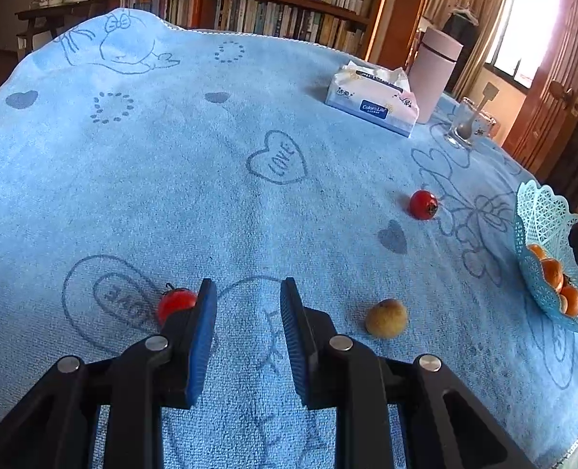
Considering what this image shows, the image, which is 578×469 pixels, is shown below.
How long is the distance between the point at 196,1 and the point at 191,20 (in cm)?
12.1

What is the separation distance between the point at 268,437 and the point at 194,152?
8.92 inches

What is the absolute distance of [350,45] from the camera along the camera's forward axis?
106.5 centimetres

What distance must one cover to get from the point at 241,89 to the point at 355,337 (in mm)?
317

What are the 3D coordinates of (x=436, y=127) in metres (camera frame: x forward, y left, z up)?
(0.432, -0.255, 0.171)

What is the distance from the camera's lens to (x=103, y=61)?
0.268m

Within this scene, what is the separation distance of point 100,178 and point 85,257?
7.5cm

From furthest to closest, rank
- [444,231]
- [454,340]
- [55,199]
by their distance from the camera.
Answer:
[444,231]
[454,340]
[55,199]

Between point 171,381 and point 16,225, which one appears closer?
point 171,381

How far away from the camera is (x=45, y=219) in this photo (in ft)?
0.510

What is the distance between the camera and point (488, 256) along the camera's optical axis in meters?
0.264

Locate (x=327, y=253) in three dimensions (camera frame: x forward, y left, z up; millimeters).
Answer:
(215, -28, -14)

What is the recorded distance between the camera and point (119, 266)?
161 millimetres

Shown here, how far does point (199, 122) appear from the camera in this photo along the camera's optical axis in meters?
0.274

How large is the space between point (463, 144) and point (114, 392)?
535 millimetres

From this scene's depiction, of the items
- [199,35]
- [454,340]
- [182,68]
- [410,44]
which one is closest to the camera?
[454,340]

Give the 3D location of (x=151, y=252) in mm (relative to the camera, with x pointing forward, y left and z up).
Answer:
(176, 87, -12)

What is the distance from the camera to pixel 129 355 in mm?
65

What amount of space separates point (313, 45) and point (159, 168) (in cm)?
42.1

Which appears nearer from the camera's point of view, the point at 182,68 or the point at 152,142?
the point at 152,142

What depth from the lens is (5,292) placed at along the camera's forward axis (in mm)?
114

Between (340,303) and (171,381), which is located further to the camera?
(340,303)

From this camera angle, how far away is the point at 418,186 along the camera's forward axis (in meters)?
0.305
